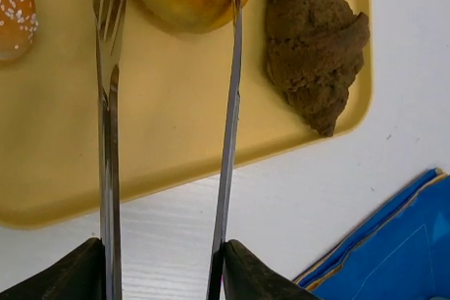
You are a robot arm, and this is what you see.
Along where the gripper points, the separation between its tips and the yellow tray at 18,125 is 7.8 centimetres.
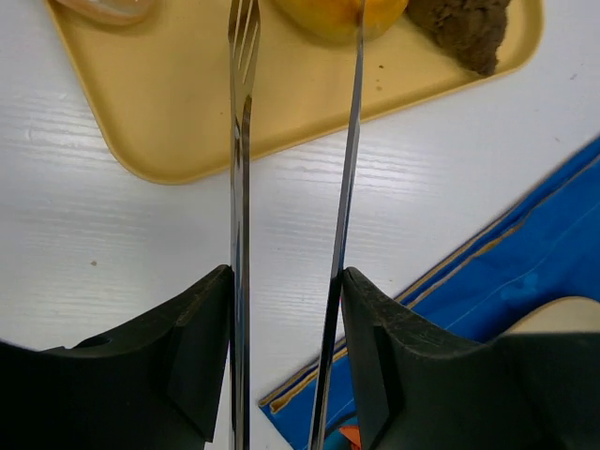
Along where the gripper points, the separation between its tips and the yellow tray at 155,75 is 11.7 centimetres.
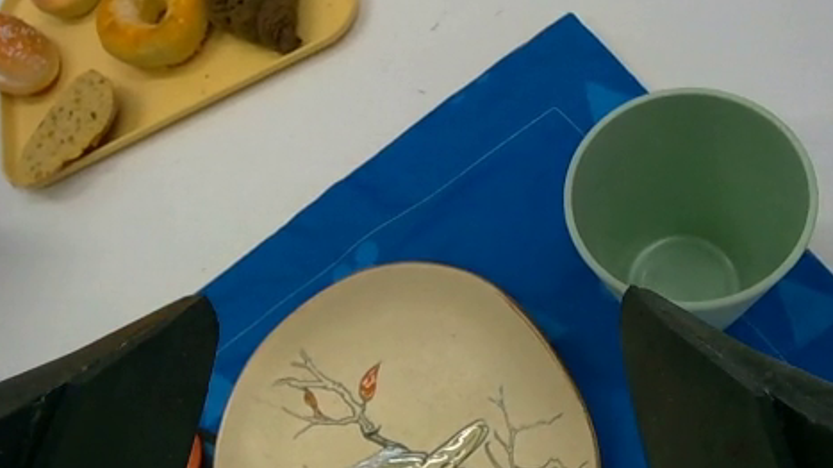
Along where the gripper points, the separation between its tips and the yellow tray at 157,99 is 32.4 centimetres.
